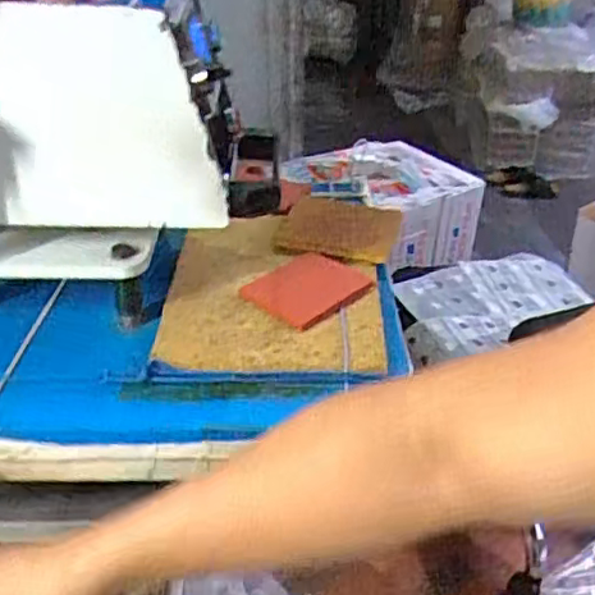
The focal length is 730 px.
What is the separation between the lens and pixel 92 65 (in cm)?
50.1

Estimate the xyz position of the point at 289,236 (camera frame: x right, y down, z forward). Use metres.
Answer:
(-0.007, -0.059, 0.698)

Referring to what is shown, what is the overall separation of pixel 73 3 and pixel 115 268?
0.193 meters

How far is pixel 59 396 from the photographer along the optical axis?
0.537m

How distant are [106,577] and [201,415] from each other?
0.132 meters

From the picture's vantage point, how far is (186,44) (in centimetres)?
49.5

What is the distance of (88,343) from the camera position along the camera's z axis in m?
0.573

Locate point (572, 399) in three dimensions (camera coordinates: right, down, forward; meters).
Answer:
(0.114, 0.042, 0.300)

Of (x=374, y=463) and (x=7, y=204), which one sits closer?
(x=374, y=463)

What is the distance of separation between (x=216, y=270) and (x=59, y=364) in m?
0.182

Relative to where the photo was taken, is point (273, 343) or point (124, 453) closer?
point (124, 453)

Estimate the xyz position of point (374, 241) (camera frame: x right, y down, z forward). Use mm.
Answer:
(74, -54, 699)

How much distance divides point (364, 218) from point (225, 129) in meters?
0.185

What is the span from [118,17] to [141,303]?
24.0 cm

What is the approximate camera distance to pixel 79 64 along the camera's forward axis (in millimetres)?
502

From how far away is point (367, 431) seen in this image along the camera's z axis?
0.390 metres

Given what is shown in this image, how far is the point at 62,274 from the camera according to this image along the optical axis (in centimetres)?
56.9

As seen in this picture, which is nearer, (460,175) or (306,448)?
(306,448)

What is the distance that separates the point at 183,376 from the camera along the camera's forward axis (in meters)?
0.548

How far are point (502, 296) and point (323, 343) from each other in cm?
119.4

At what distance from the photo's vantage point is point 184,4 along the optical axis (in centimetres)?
57.2

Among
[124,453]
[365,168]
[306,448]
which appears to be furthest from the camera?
[365,168]

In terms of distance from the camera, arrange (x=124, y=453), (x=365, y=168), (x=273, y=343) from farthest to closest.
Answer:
(x=365, y=168)
(x=273, y=343)
(x=124, y=453)
